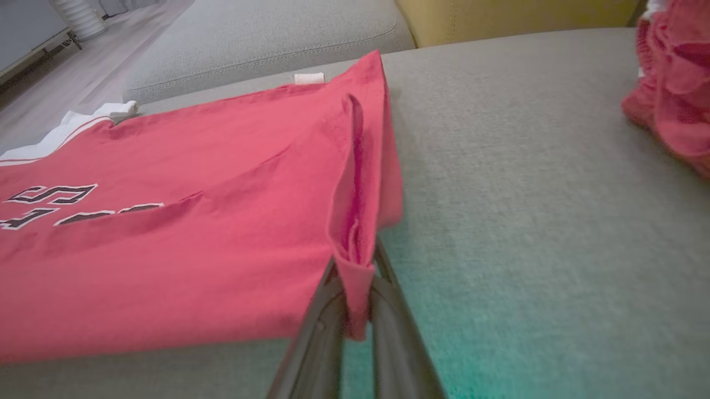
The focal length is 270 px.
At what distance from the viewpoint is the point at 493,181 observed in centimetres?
15.3

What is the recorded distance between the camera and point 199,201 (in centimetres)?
16.2

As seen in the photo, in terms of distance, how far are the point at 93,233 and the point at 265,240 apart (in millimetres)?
114

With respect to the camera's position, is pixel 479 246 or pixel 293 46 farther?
pixel 293 46

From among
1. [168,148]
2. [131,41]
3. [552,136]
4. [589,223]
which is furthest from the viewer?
[131,41]

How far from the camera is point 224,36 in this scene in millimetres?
474

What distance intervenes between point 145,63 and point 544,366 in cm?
69.1

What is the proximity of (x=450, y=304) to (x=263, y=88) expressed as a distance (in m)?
0.274

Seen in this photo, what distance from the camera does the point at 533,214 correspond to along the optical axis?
13.8 centimetres

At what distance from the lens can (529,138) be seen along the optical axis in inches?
6.70

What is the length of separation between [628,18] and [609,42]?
23.5cm

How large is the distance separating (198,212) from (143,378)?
8.6 cm

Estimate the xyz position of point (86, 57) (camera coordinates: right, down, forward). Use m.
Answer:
(-2.059, -1.259, 1.969)

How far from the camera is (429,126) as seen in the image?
0.188 metres

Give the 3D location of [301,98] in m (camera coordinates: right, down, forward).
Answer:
(-0.047, -0.106, 0.234)

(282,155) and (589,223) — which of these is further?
(282,155)

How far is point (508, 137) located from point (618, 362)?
131 mm

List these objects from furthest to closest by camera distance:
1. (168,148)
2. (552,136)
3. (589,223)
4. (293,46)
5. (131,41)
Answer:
1. (131,41)
2. (293,46)
3. (168,148)
4. (552,136)
5. (589,223)

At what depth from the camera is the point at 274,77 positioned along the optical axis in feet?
0.984

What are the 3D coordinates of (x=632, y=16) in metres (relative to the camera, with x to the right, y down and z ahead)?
(0.410, -0.304, 0.373)

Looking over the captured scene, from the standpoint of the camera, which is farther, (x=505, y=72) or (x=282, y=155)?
(x=505, y=72)

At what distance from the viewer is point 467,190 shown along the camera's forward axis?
151 mm

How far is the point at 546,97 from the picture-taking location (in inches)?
7.68
